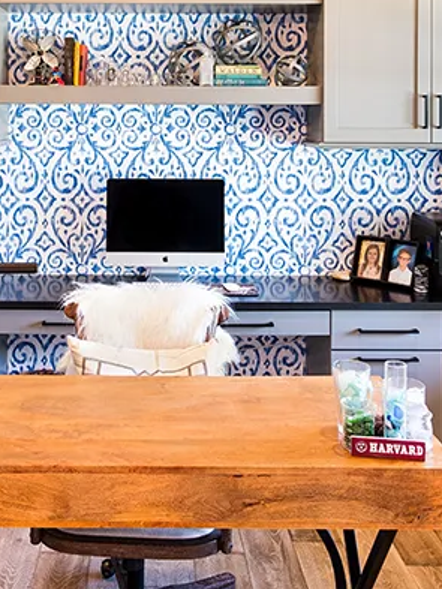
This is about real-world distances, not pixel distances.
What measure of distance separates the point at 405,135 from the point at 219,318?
1.58 meters

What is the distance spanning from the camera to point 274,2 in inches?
134

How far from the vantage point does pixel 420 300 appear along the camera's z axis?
11.2 ft

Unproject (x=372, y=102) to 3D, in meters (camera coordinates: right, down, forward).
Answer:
(0.66, -0.84, 3.49)

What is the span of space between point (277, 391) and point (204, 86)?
184cm

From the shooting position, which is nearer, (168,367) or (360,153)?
(168,367)

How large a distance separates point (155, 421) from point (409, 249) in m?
2.08

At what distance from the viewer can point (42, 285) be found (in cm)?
354

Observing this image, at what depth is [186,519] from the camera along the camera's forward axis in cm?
161

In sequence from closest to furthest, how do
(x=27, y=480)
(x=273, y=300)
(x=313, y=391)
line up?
(x=27, y=480) < (x=313, y=391) < (x=273, y=300)

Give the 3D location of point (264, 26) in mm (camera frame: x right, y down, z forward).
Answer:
(208, -1277, 3708)

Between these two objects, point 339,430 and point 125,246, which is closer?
point 339,430

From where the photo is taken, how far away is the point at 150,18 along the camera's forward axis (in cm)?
364

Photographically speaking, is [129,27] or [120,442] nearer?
[120,442]

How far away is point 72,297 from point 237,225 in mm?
1592

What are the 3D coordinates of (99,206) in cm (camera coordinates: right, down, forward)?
(-59, -43, 380)

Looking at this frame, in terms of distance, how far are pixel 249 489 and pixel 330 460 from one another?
17 centimetres

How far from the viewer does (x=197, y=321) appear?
2.35 meters

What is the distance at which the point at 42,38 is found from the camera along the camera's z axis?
3.51m

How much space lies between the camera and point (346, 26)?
11.2ft

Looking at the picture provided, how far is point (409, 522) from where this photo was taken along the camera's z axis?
63.8 inches

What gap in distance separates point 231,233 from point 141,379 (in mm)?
1814

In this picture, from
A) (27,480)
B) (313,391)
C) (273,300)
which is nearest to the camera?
(27,480)
